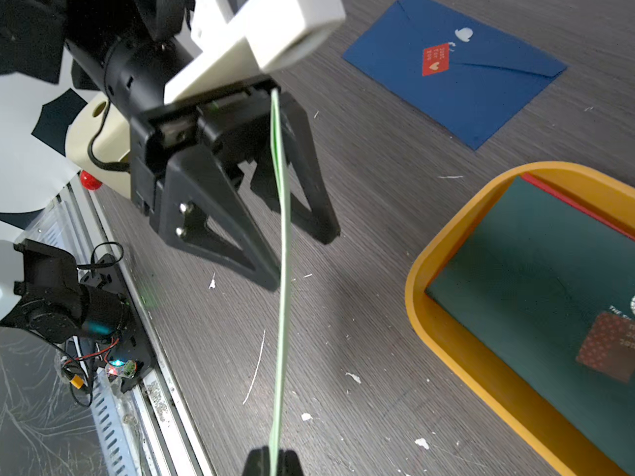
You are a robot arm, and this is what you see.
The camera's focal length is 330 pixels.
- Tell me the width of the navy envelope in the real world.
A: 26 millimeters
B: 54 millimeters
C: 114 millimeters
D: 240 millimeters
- C
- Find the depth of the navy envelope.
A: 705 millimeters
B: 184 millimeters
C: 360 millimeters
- C
